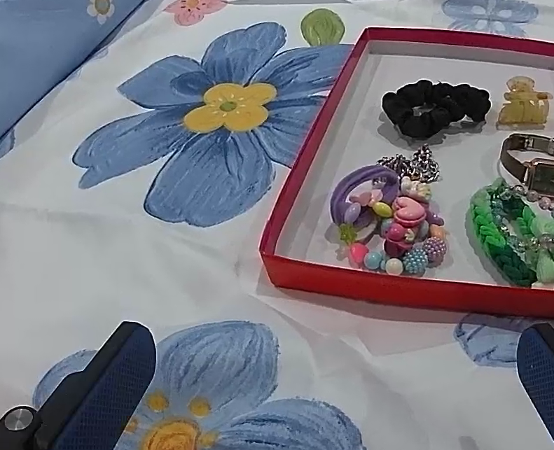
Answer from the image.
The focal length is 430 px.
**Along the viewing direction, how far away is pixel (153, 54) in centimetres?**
45.2 cm

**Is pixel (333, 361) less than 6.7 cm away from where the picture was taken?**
no

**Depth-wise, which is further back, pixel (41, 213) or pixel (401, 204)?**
pixel (41, 213)

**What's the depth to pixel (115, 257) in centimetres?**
26.0 cm

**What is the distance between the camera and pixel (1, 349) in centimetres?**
22.1 cm

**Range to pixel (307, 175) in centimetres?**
27.7 cm

